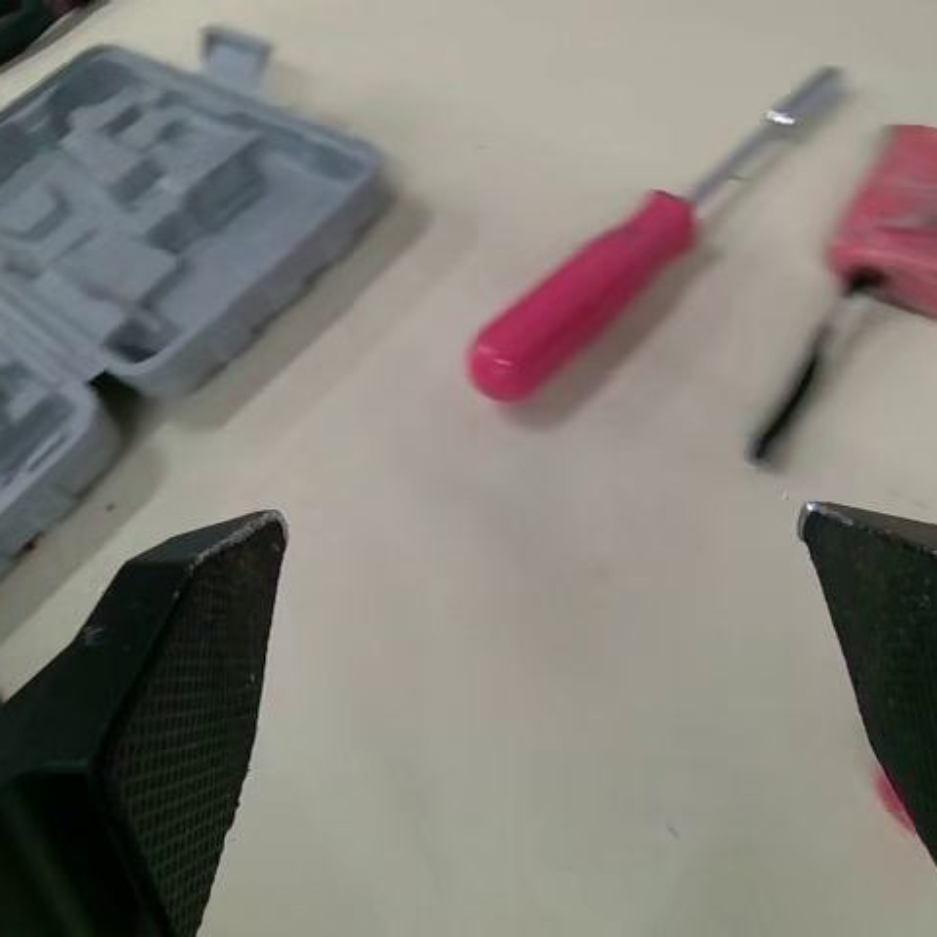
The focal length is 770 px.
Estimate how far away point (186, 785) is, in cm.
6.7
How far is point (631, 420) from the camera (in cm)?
21.3
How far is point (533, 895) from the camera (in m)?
0.158
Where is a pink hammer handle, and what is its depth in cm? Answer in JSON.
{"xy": [528, 342], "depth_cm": 21.2}
